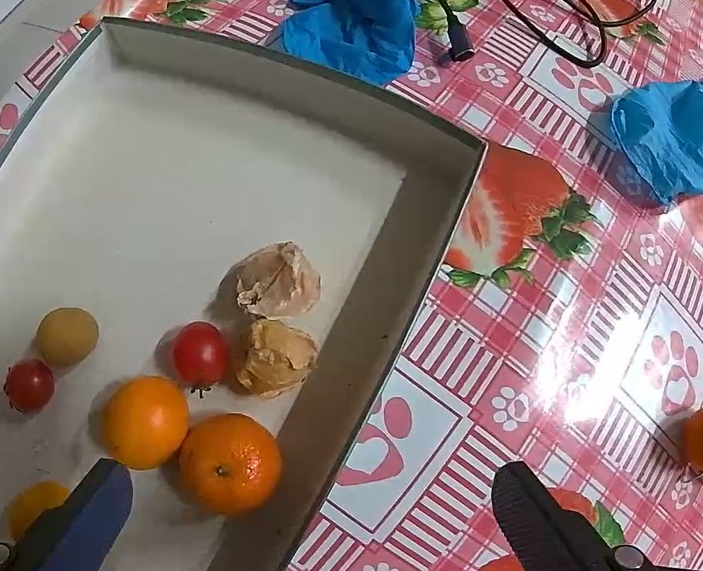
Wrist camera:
> distance from camera to the surface at [83, 499], in mm? Answer in a sentence.
From where the picture was taken, the surface at [83, 499] is about 74mm away.
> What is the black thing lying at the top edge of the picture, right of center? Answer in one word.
Cable
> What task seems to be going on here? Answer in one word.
Sorting
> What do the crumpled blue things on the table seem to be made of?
They seem to be made of thin plastic.
